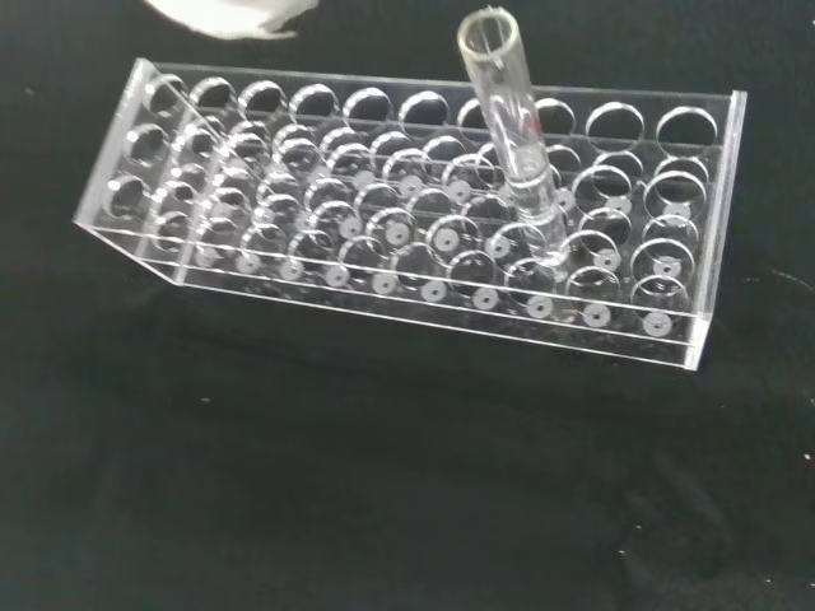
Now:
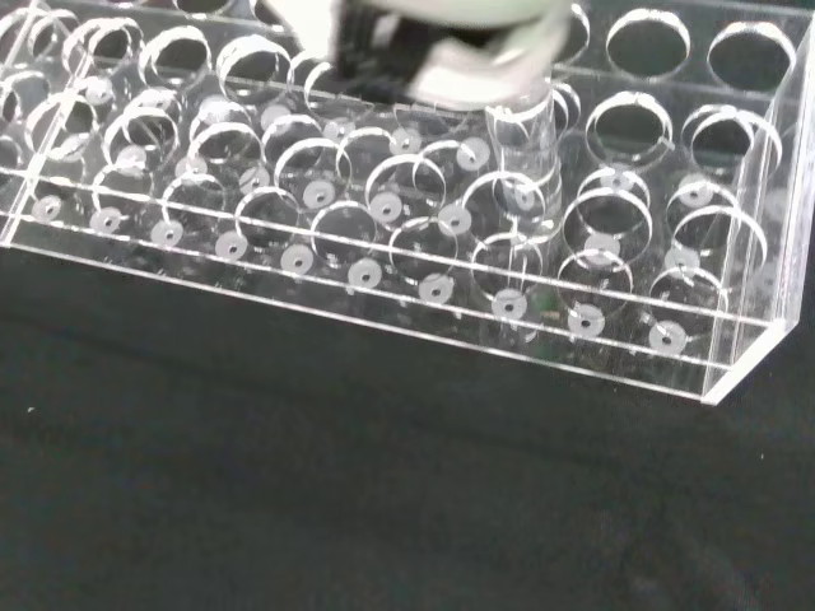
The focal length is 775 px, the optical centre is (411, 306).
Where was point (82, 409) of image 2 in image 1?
[244, 397]
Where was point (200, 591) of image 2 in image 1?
[336, 516]
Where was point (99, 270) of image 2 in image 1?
[244, 297]
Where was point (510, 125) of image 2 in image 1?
[521, 189]
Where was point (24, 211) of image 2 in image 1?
[190, 263]
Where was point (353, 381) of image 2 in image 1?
[430, 368]
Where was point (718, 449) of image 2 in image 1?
[694, 403]
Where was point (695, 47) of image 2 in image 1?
[648, 126]
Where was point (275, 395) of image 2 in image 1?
[376, 380]
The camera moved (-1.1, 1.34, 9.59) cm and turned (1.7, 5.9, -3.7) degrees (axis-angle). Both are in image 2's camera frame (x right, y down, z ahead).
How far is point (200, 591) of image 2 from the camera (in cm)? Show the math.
Same point in image 1: (336, 516)
Lens distortion: small
With the camera's turn undone = (336, 516) rotated by (-1.7, -5.9, 3.7) degrees = (239, 537)
Shift in y = 537 - 591 = -54 px
Pixels from centre = 537 - 306 = 231 px
Depth = (focal length * move down - pixels from centre * move ahead) / shift = (775 * 1.34 - 231 * 9.59) / (-54) = (1038.5 - 2215.29) / (-54) = -1176.79 / (-54) = 21.8 cm
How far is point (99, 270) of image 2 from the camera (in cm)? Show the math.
Same point in image 1: (244, 297)
Lens distortion: small
With the camera's turn undone = (244, 297) rotated by (-1.7, -5.9, 3.7) degrees = (159, 306)
Shift in x = 159 - 99 = 60 px
Pixels from centre = 159 - 411 = -252 px
Depth = (focal length * move right - pixels from centre * move ahead) / shift = (775 * (-1.1) - (-252) * 9.59) / 60 = (-852.5 - (-2416.68)) / 60 = 1564.18 / 60 = 26.1 cm
